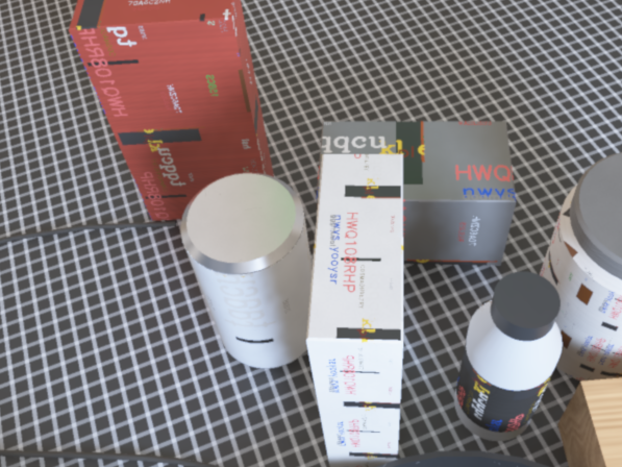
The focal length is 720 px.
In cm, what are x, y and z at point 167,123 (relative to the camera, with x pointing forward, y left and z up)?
(44.9, 9.0, 6.9)

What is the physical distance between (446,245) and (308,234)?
0.101m

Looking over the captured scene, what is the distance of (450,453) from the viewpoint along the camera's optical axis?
377mm

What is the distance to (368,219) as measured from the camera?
304mm

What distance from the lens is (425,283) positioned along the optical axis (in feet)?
1.600

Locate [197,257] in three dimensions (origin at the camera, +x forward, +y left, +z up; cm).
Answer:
(37.0, 5.8, -1.2)

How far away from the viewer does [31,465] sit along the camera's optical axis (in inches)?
17.25

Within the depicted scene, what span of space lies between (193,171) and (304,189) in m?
0.093

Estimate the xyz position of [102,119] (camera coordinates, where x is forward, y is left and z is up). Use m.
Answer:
(0.601, 0.175, 0.096)

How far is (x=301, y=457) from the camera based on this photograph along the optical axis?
1.404 feet

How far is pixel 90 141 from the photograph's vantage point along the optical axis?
0.588 meters

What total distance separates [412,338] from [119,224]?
0.752 feet

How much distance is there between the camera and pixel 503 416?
0.392 m

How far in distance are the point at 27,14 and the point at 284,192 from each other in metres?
0.446

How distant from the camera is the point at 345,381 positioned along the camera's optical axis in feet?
0.998

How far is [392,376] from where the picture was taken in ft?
0.975
